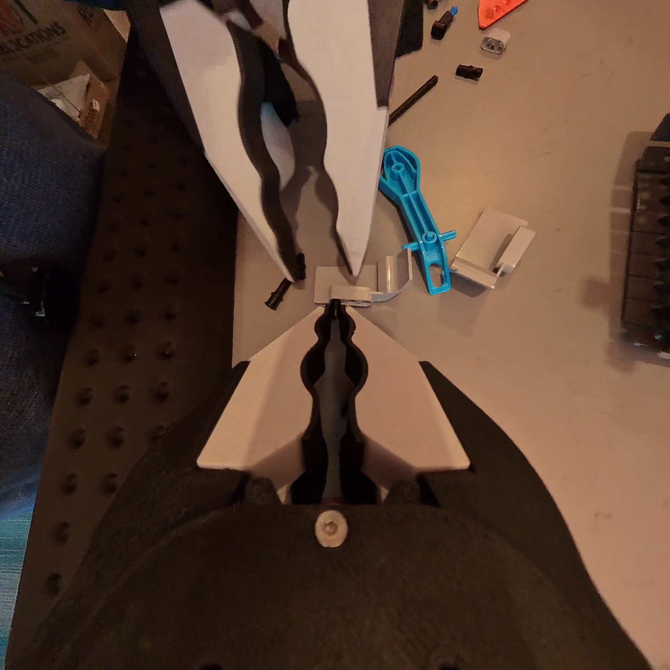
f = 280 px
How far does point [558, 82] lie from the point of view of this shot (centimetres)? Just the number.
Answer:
17
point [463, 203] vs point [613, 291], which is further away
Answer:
point [463, 203]
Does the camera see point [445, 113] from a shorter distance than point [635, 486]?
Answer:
no
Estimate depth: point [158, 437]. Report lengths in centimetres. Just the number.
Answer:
14
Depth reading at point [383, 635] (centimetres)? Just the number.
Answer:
4
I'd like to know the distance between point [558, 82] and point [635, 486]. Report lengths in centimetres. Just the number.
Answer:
23
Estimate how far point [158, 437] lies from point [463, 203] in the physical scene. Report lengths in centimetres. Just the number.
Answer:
21
